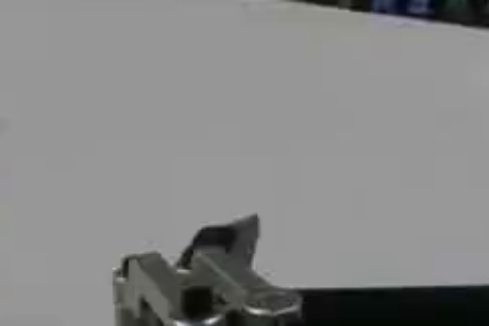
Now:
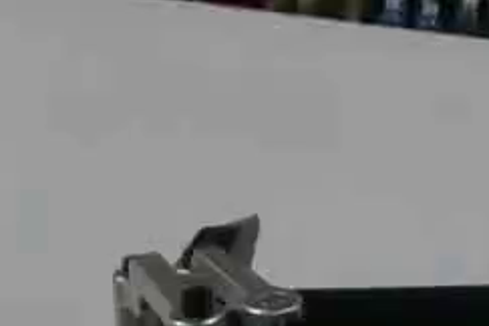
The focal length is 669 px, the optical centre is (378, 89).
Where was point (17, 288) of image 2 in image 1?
[19, 260]
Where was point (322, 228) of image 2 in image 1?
[311, 208]
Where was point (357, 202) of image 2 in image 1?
[344, 184]
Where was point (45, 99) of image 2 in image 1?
[43, 80]
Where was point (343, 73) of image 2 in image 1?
[333, 59]
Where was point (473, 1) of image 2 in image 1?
out of view
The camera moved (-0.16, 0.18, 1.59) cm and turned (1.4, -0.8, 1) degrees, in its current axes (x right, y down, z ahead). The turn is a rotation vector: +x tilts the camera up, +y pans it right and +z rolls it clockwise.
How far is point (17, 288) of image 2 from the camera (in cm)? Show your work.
In image 1: (19, 260)
Lens distortion: small
With the camera's turn undone = (19, 260) rotated by (-1.4, 0.8, -1) degrees = (32, 282)
Shift in x = 32 - 17 = 15 px
Pixels from centre = 32 - 378 = -346 px
Depth = (focal length · move right - pixels from centre · move ahead) / shift = (669 · (-0.16) - (-346) · 1.59) / 15 = (-107.04 - (-550.14)) / 15 = 443.1 / 15 = 29.5 cm
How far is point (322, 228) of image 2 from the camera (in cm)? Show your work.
In image 1: (311, 208)
Lens distortion: small
With the camera's turn undone = (311, 208) rotated by (-1.4, 0.8, -1) degrees = (322, 226)
Shift in y = 226 - 228 = -2 px, too small to triangulate
Depth ≈ 36.0 cm
